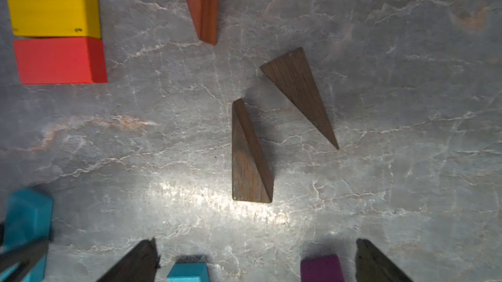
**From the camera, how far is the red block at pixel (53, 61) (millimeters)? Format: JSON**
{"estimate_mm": 162}

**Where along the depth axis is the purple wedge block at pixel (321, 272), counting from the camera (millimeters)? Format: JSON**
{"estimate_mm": 165}

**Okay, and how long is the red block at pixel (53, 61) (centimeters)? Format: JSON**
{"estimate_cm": 6.1}

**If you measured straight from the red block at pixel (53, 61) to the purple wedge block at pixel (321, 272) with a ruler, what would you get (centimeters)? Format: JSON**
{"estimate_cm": 23.9}

